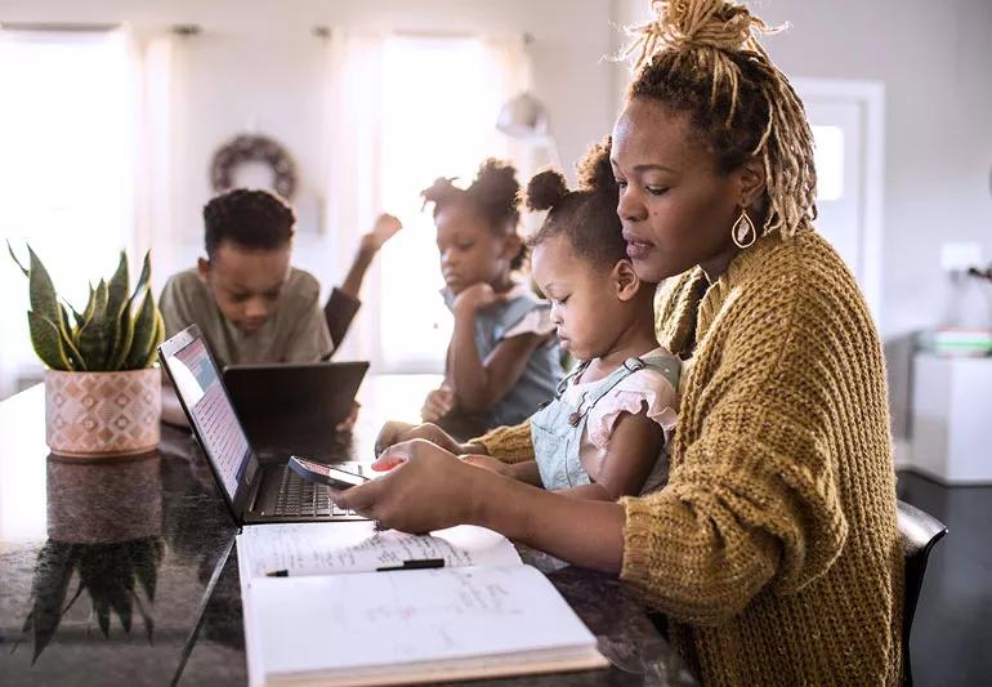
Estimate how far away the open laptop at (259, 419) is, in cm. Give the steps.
Opposite edges: (163, 366), (368, 366)
Real span ≈ 27.4 cm
Span in pixels = 368 − 163 = 205 px
Focal length ≈ 970 px
Depth = focal length × real span / span in pixels = 970 × 27.4 / 205 = 129.6 cm
